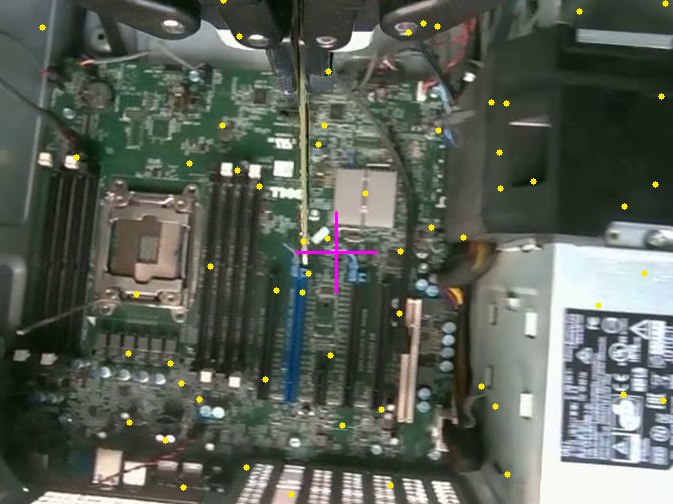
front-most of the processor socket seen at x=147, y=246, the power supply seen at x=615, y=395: the power supply
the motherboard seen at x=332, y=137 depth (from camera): 0.362 m
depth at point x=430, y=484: 0.330 m
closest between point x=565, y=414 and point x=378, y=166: point x=565, y=414
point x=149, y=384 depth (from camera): 0.358 m
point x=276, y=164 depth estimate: 0.361 m
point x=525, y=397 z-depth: 0.230 m
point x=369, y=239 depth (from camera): 0.358 m
